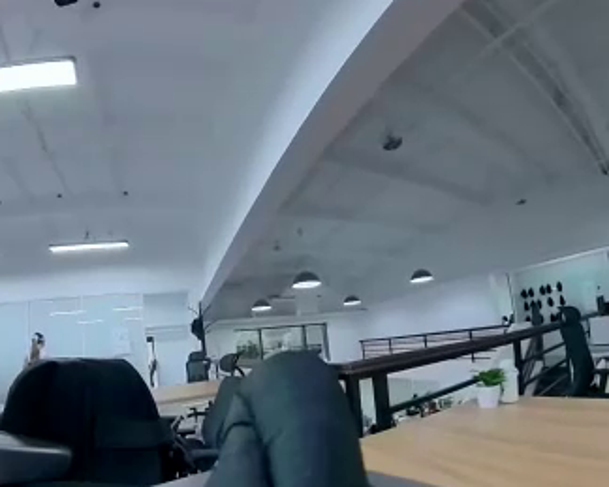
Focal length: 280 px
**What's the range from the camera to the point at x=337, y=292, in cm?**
688.8 centimeters.

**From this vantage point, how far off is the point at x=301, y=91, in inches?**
60.6 inches.

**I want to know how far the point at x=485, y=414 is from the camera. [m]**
0.873 meters.

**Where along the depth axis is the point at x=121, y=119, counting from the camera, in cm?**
291.1 centimeters.

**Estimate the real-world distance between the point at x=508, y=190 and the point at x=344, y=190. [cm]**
343.8 centimeters.

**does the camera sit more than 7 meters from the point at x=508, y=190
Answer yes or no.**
No.

